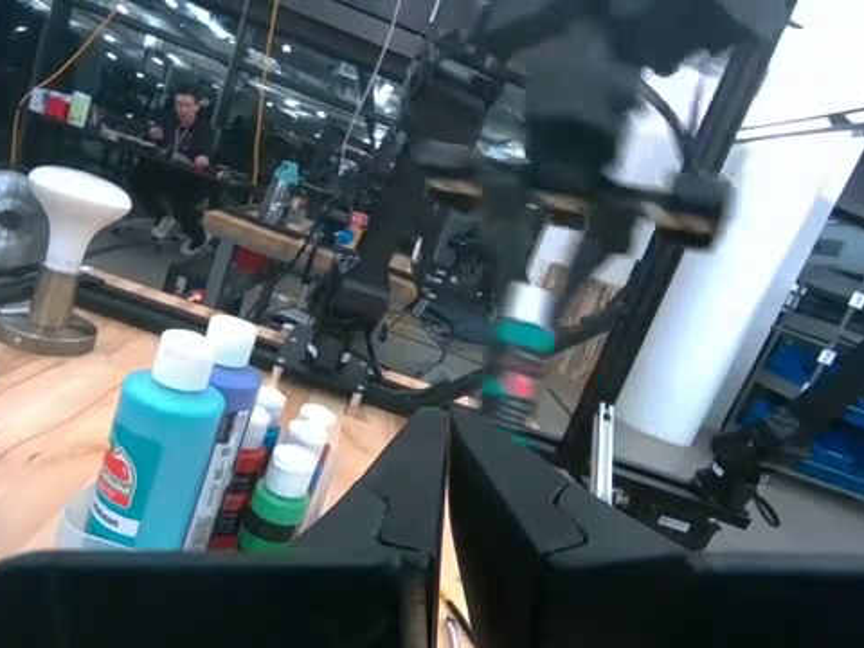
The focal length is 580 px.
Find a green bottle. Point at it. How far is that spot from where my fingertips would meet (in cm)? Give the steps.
Where the fingertips would meet: at (453, 431), depth ≈ 11.0 cm
Green bottle: at (278, 510), depth ≈ 36.3 cm
Forward = object depth − fingertip depth = 36.3 − 11.0 = 25.3 cm
Right of the fingertips ≈ -8.6 cm
Down from the fingertips ≈ 9.4 cm
Distance = √(forward² + right² + down²) = √(25.3² + (-8.6)² + 9.4²) = 28.3 cm
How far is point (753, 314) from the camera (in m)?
3.519
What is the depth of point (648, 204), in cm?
33.1
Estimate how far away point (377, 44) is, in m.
3.772
